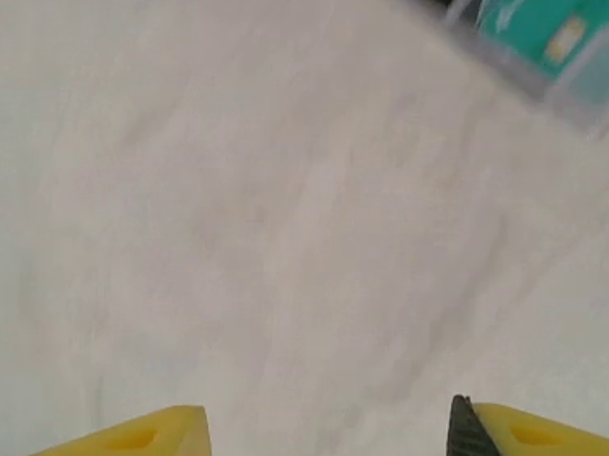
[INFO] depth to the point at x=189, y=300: 288 millimetres.
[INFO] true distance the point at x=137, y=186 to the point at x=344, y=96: 107 millimetres.
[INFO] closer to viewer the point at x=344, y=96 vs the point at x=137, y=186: The point at x=344, y=96.
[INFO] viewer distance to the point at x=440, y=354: 241 millimetres.
